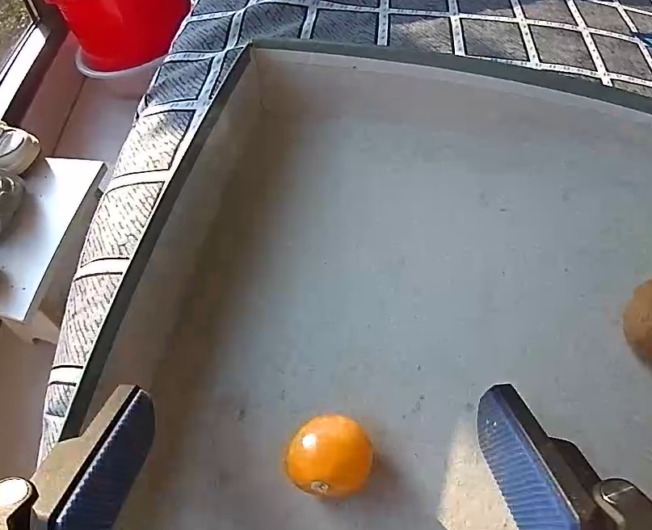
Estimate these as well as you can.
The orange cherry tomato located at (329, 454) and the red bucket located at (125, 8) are one hundred four centimetres apart.
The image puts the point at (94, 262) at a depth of eighteen centimetres.
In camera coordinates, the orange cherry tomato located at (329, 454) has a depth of eleven centimetres.
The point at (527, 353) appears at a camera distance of fourteen centimetres.
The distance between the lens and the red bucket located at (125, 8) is eighty-eight centimetres.
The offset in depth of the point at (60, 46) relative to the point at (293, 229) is eighty-three centimetres.
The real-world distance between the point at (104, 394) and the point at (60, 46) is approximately one hundred twenty centimetres.
